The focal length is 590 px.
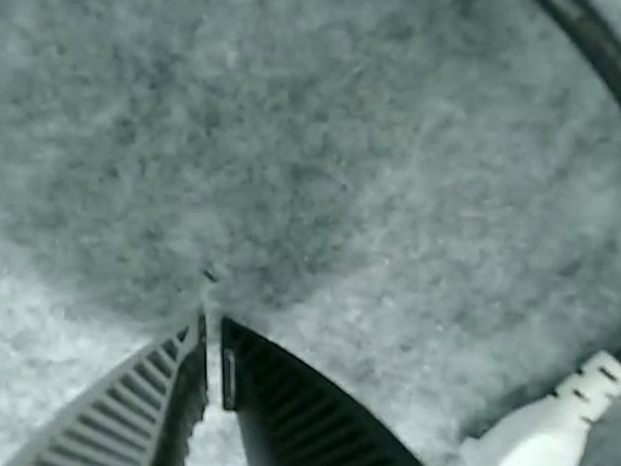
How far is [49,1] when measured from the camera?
9.0 cm

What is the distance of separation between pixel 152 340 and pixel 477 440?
0.258 ft

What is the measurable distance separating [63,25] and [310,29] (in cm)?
3.9

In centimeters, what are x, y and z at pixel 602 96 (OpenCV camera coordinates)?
(5.2, -2.4, 11.0)

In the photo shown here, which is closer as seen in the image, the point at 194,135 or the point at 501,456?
the point at 194,135

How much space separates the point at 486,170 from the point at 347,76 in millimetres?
32

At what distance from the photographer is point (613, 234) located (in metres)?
0.123

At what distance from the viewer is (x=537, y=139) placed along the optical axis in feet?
0.365

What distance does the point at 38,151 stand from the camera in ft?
0.324

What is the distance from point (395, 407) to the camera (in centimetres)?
13.4

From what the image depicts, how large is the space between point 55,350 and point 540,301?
0.329 feet

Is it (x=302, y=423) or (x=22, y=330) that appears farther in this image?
(x=22, y=330)

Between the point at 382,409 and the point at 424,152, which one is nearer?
the point at 424,152

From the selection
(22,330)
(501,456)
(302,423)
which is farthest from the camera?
(501,456)

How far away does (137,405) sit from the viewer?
94mm

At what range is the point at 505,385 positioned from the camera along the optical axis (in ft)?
0.445

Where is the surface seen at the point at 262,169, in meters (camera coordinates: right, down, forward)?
(-0.009, -0.011, 0.106)

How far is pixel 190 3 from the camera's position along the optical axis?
0.304 feet

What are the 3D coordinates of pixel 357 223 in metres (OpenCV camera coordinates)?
(0.009, -0.002, 0.113)

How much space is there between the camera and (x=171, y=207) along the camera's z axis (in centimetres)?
10.7

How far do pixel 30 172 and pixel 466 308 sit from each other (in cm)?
8.9

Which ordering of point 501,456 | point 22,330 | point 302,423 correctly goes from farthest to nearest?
point 501,456 → point 22,330 → point 302,423
